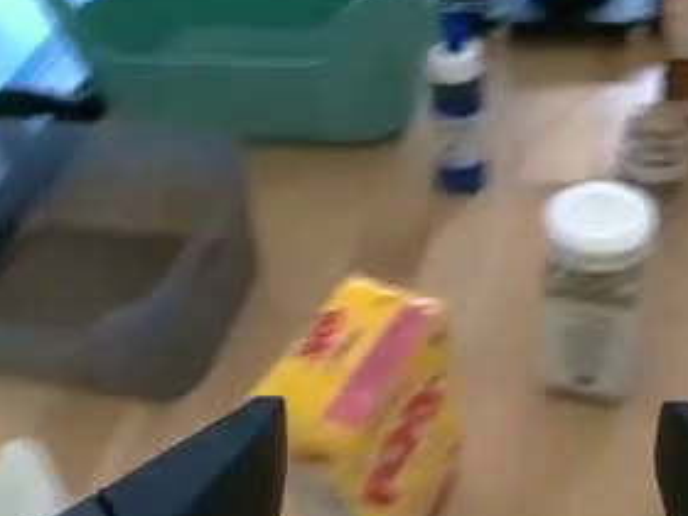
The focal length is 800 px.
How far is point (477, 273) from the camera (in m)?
0.473
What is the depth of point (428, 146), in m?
0.565
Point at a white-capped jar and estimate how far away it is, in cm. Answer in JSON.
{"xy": [598, 217], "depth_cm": 33.6}
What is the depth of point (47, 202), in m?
0.542
